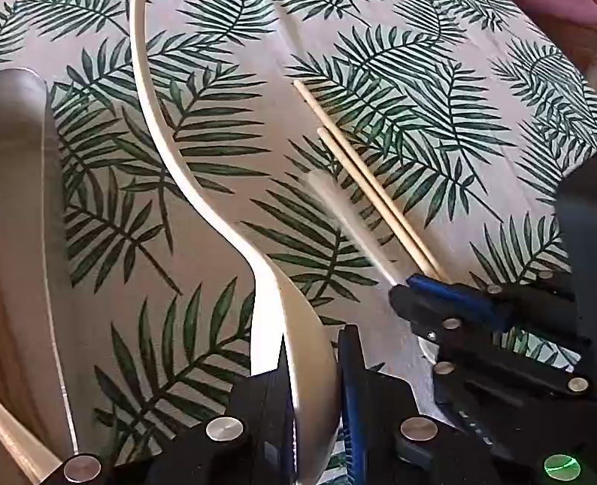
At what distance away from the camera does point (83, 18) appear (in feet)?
1.00

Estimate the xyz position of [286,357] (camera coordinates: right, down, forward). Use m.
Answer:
(-0.003, 0.026, 0.103)

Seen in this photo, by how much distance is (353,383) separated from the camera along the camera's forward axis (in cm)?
9.8

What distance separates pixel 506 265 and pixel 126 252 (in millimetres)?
218

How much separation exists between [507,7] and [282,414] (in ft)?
1.93

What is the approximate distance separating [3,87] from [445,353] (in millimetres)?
250

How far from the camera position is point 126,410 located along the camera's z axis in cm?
18.0

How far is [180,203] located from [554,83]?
0.40 meters

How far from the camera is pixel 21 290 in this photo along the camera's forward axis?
0.19 m

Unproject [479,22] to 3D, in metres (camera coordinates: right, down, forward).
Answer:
(0.195, -0.239, 0.436)

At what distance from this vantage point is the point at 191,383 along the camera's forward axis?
19.3 centimetres

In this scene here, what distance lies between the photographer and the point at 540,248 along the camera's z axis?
0.28 m

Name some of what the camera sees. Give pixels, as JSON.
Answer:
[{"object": "long cream ladle", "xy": [165, 133]}, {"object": "grey utensil box", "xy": [36, 255]}]

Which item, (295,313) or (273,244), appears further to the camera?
(273,244)

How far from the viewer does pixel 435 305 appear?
204 millimetres

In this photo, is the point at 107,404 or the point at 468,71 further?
the point at 468,71

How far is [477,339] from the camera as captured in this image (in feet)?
0.57

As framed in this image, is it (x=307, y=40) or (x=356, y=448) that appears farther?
(x=307, y=40)
